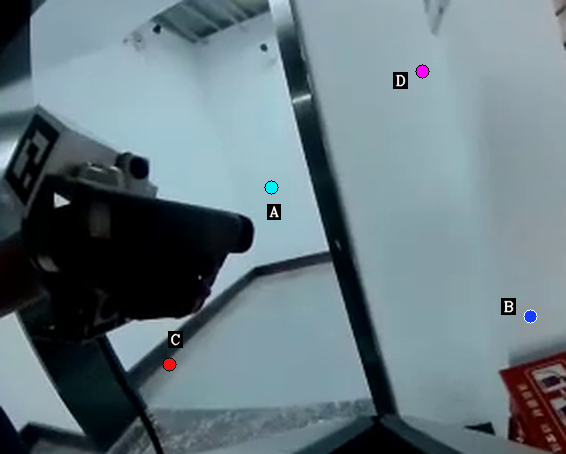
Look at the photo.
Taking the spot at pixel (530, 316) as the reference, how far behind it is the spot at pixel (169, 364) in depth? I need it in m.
2.01 m
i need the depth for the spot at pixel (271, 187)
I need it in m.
4.14 m
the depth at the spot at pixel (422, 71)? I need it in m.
0.61 m
